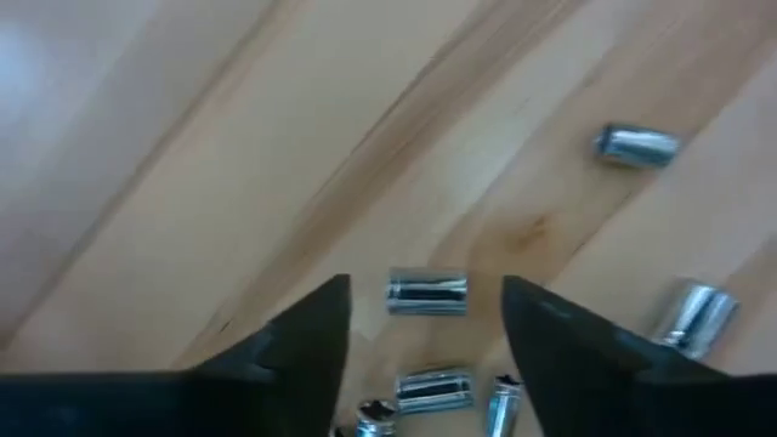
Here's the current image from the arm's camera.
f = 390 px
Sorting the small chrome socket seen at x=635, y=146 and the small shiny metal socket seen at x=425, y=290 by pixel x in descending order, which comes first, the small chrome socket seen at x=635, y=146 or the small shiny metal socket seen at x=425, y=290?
The small chrome socket
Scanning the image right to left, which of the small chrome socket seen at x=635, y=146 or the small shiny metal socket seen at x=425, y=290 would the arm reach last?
The small shiny metal socket
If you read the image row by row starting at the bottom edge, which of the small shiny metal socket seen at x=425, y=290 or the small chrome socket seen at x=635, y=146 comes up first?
The small shiny metal socket
